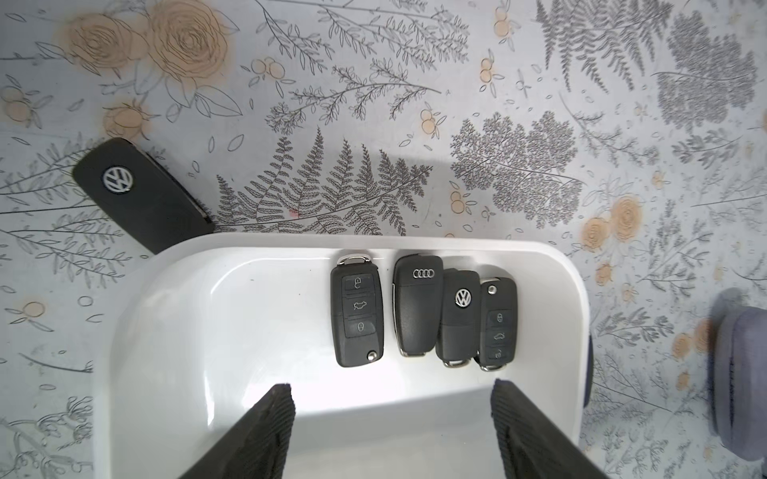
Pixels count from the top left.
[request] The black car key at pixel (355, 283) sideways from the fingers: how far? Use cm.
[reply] Looks like 2 cm left.
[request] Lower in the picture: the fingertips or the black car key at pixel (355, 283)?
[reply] In the picture, the fingertips appear lower than the black car key at pixel (355, 283).
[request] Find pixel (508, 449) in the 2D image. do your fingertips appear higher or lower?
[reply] The fingertips are higher in the 2D image.
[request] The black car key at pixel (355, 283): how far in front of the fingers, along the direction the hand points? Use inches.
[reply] 3 in more.
